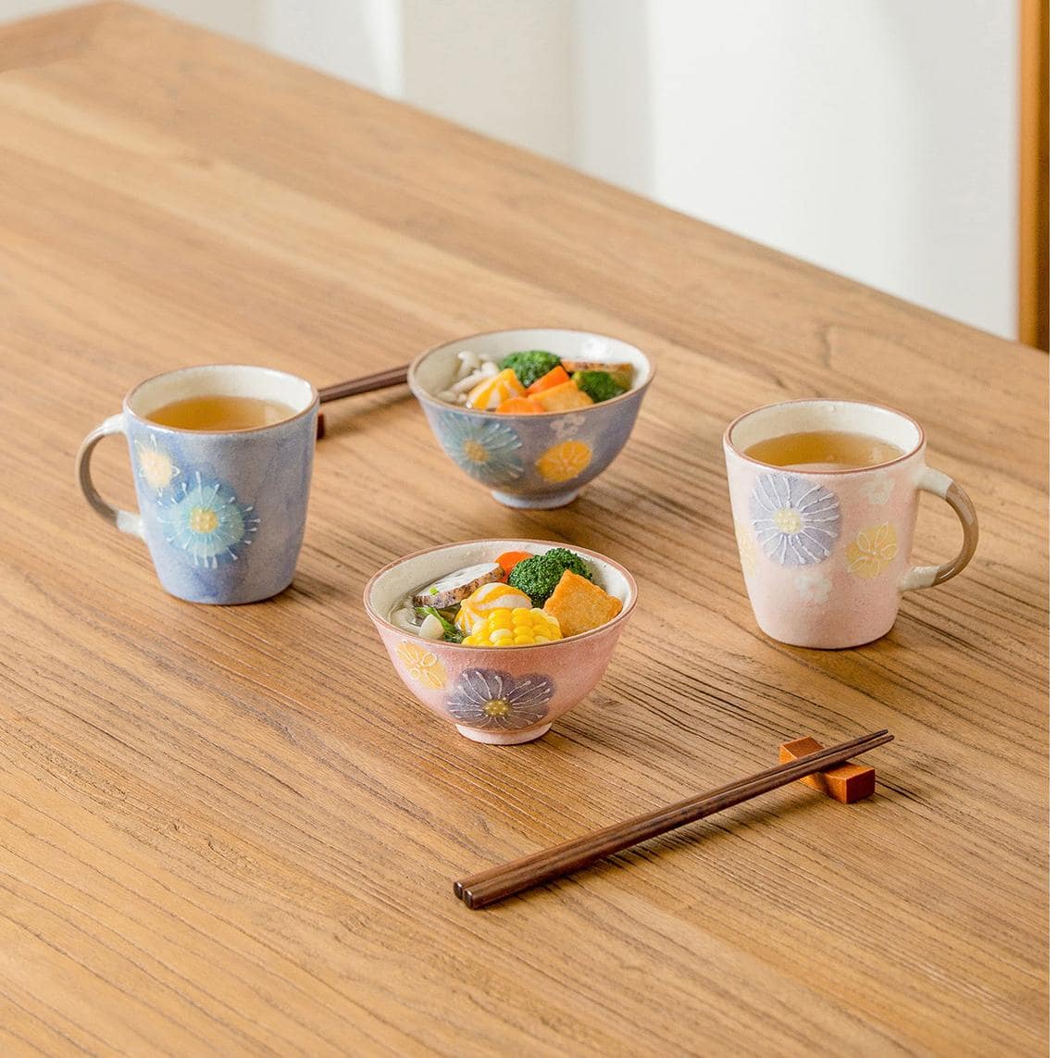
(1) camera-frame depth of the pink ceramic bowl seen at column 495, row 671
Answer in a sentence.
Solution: In camera coordinates, the pink ceramic bowl seen at column 495, row 671 has a depth of 106.4 centimetres.
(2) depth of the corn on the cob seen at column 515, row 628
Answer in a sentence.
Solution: In camera coordinates, the corn on the cob seen at column 515, row 628 has a depth of 107.1 centimetres.
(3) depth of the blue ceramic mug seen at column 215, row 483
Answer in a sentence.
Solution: In camera coordinates, the blue ceramic mug seen at column 215, row 483 has a depth of 118.7 centimetres.
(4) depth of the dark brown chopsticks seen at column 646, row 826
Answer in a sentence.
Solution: In camera coordinates, the dark brown chopsticks seen at column 646, row 826 has a depth of 102.9 centimetres.
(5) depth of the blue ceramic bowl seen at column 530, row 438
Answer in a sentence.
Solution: In camera coordinates, the blue ceramic bowl seen at column 530, row 438 has a depth of 125.2 centimetres.
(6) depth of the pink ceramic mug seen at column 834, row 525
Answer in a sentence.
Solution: In camera coordinates, the pink ceramic mug seen at column 834, row 525 has a depth of 113.1 centimetres.
